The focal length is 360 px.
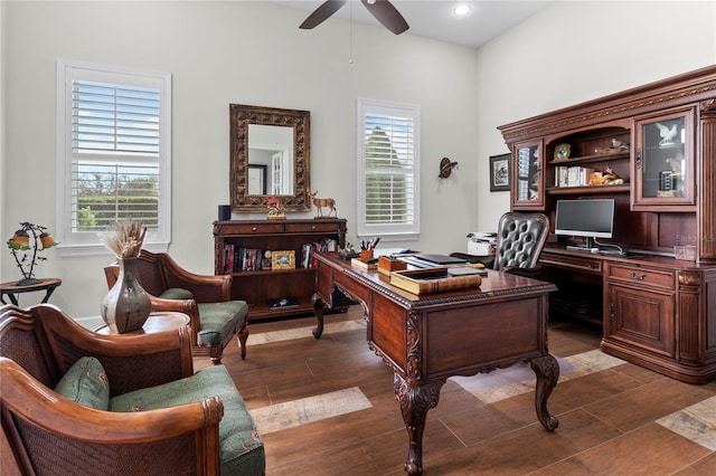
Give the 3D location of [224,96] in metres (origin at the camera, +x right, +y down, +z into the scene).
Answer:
(-1.46, -1.54, 3.96)

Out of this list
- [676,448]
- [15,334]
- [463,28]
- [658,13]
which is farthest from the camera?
[463,28]

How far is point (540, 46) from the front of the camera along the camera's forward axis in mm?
4375

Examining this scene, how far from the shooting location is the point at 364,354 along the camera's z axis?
9.75 ft

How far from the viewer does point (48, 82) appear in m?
3.33

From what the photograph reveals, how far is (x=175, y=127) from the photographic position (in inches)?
149

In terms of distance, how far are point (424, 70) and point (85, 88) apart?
3.89 meters

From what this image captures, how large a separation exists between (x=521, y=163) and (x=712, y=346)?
93.9 inches

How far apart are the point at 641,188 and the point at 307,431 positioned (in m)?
3.17

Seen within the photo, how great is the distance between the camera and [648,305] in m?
2.71

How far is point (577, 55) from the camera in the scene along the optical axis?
13.1 ft

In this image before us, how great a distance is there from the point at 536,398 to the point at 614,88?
131 inches

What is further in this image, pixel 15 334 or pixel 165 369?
pixel 165 369

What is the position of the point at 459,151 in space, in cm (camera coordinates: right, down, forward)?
(145, -124, 520)

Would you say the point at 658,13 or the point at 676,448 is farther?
the point at 658,13

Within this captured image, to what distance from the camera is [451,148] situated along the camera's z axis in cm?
515

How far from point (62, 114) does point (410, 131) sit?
3.77 m

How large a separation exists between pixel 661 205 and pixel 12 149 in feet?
18.0

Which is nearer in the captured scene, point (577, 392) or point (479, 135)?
point (577, 392)

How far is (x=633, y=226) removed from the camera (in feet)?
11.2

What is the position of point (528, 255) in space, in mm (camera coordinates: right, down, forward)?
(1454, 148, 3104)

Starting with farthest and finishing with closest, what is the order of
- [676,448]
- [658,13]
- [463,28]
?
[463,28] → [658,13] → [676,448]

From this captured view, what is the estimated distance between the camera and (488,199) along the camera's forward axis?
17.0 ft
